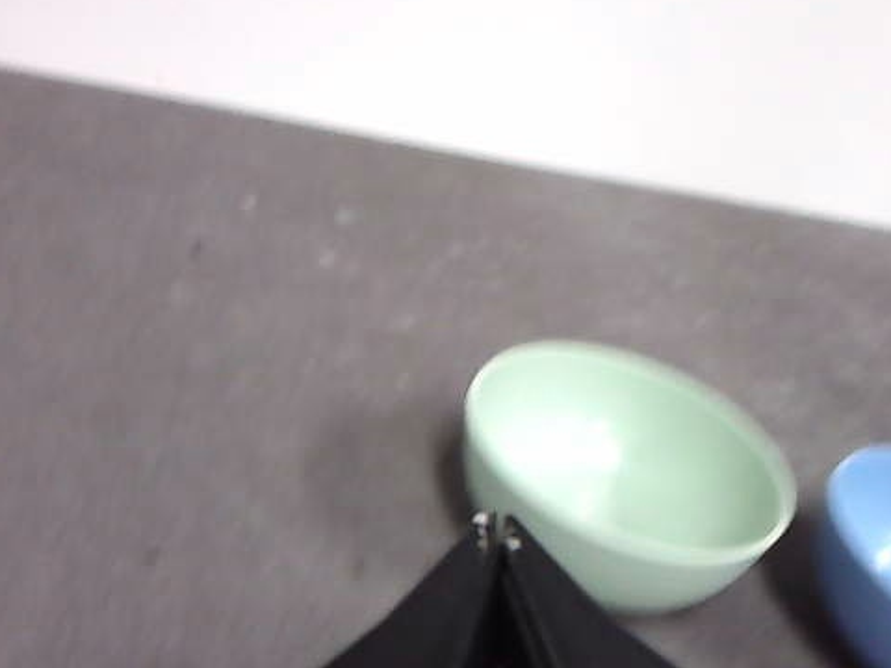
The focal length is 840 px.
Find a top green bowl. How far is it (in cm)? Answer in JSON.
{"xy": [654, 488], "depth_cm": 38.9}
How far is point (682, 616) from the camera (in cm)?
35.2
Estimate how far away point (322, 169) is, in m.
0.68
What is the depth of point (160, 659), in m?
0.27
